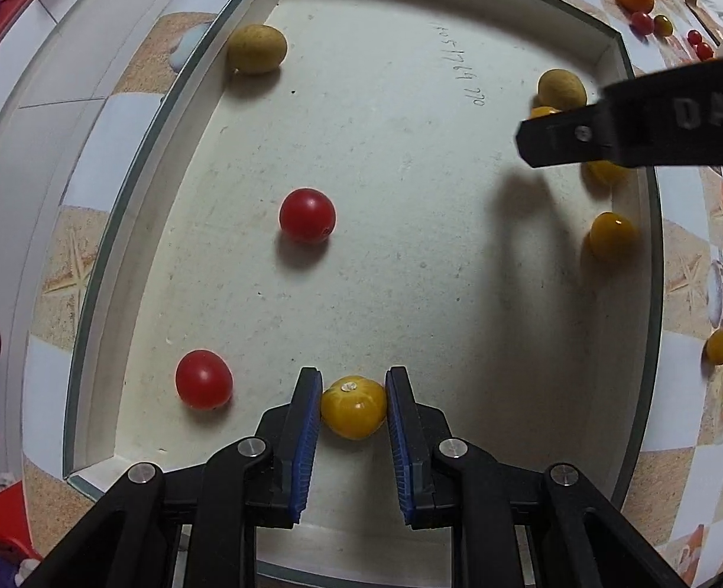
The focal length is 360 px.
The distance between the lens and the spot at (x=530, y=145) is twelve centimetres.
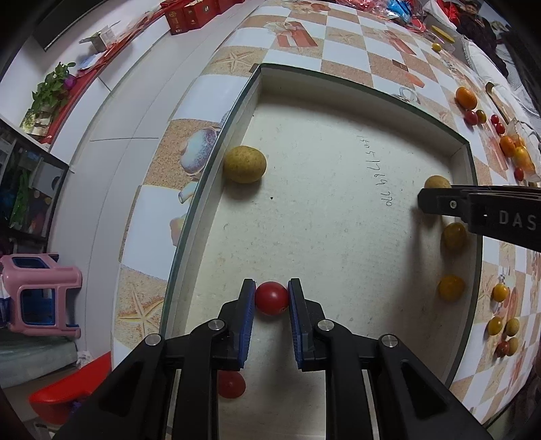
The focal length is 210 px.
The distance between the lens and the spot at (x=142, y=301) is thirteen centimetres.
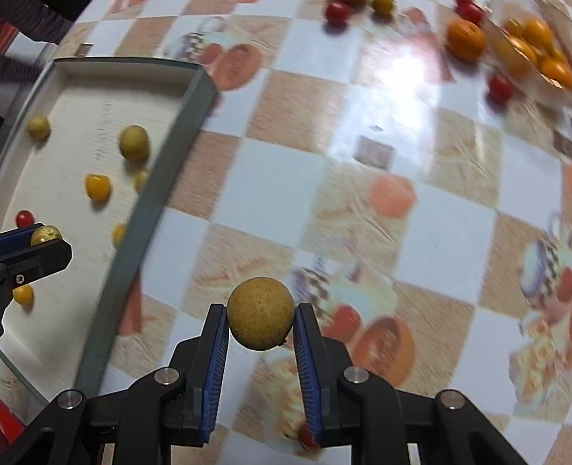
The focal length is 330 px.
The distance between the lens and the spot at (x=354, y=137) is twenty-two centimetres.
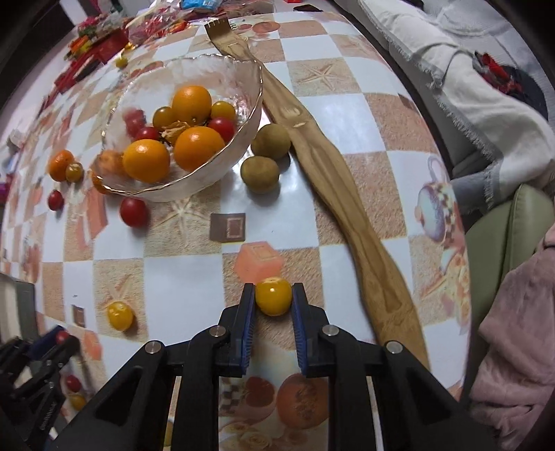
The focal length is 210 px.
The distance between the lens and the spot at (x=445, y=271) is twelve centimetres.
